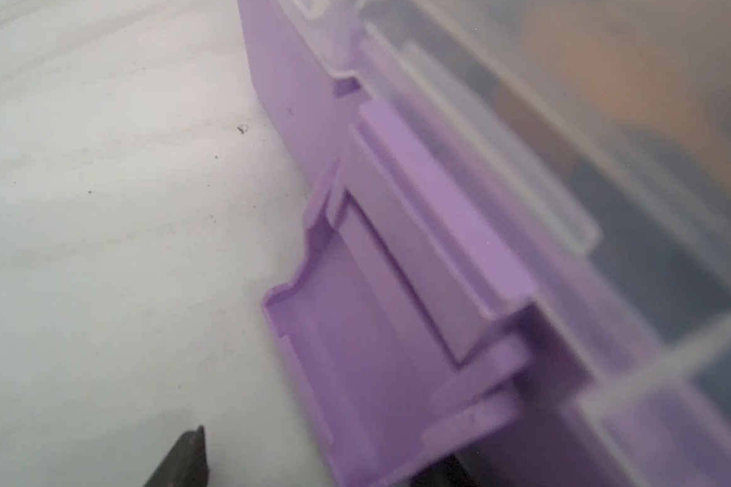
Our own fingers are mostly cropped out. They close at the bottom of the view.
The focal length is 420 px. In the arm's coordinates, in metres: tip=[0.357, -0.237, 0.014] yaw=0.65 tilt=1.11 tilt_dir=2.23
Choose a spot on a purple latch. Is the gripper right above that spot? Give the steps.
Purple latch: pixel (405, 228)
Spot straight below the gripper: (307, 464)
Error right in the image ≈ 0.015 m
Error up in the image ≈ 0.018 m
Image right, in the arm's axes = (cos(yaw), sin(yaw)) = (cos(0.65), sin(0.65)) = (0.796, 0.605)
Image up, in the arm's axes = (-sin(yaw), cos(yaw)) = (-0.605, 0.796)
Move = error right · image right + error up · image up = 0.015 · (0.796, 0.605) + 0.018 · (-0.605, 0.796) = (0.001, 0.023) m
Target = tip + move = (0.357, -0.237) + (0.001, 0.023) = (0.358, -0.214) m
Distance to move = √(0.001² + 0.023²) = 0.023 m
Lined up (within 0.02 m)? 0.023 ≥ 0.02, so no
